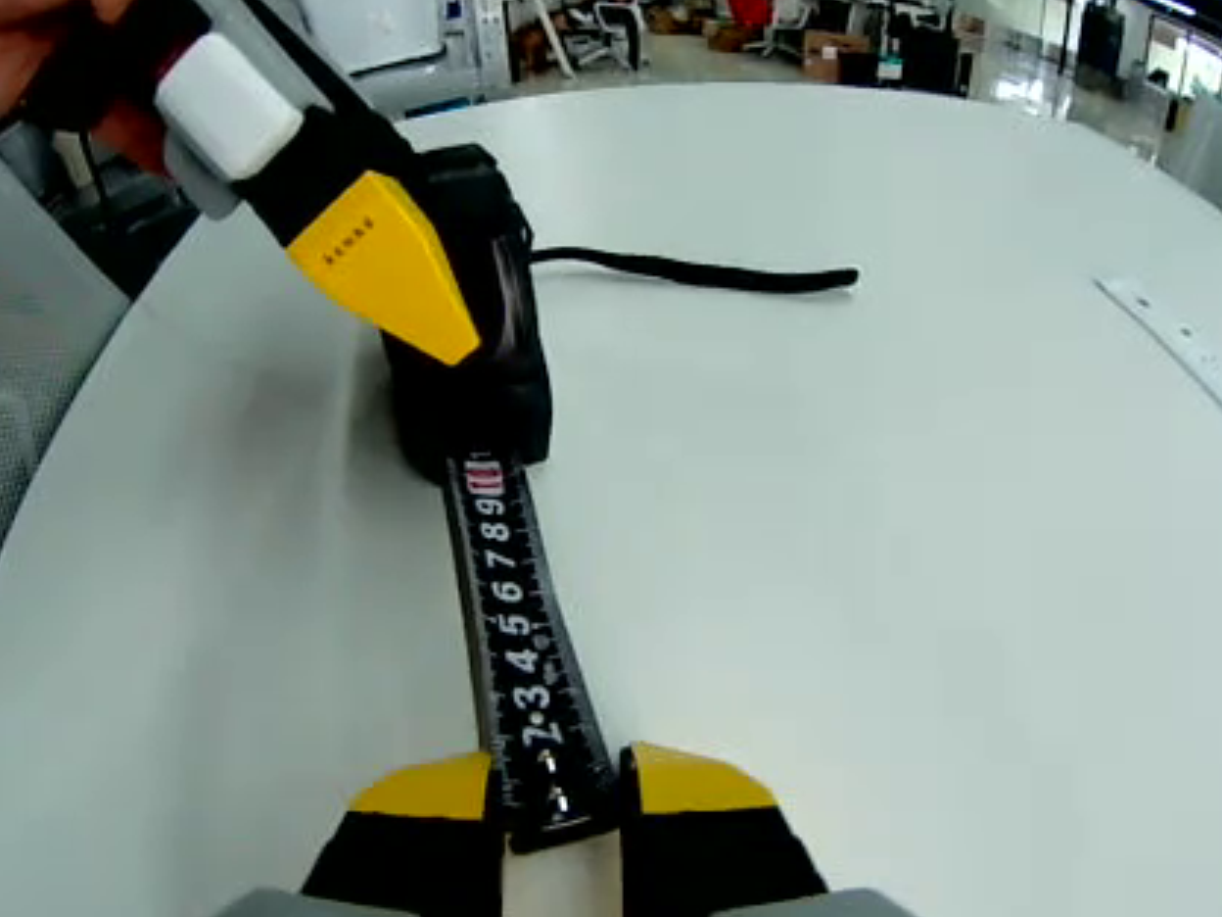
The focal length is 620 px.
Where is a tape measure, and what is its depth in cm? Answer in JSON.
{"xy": [556, 774], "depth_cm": 11.1}
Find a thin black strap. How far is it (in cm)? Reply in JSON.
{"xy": [700, 274], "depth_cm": 26.1}
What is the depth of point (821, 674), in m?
0.137
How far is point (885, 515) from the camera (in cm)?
16.9
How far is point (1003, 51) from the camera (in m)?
3.363
